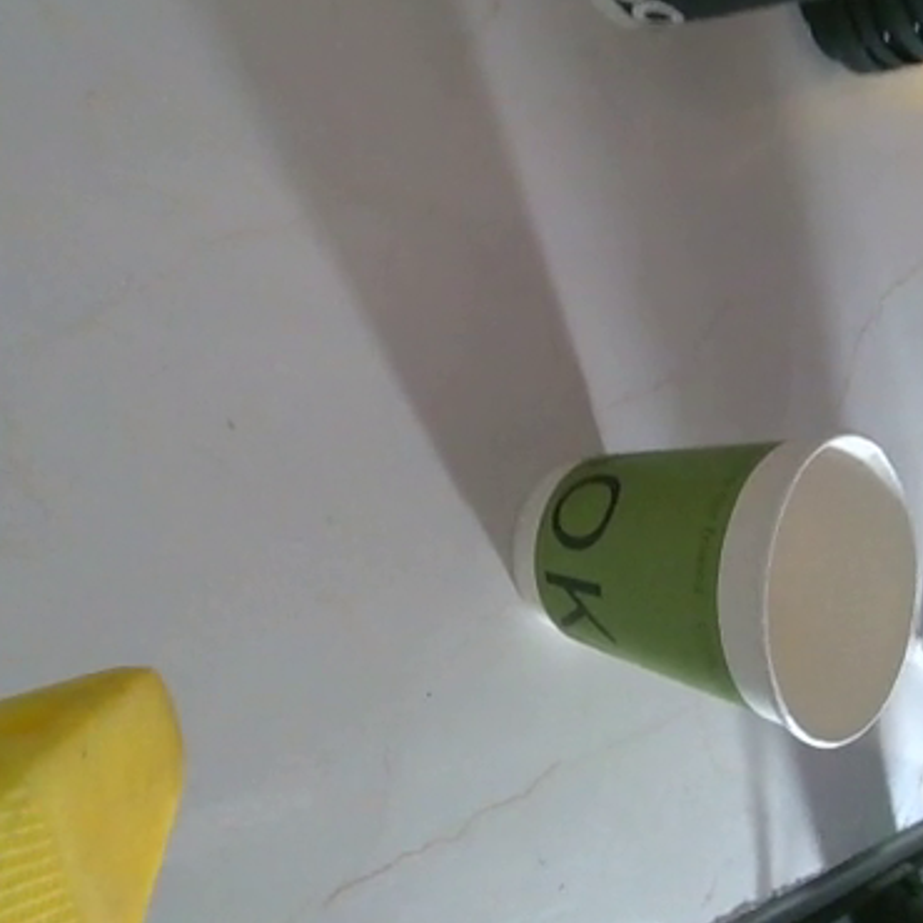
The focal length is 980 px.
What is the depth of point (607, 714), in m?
0.367
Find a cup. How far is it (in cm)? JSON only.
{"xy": [747, 572], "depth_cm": 25.5}
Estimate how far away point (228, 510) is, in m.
0.264
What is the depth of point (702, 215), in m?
0.416
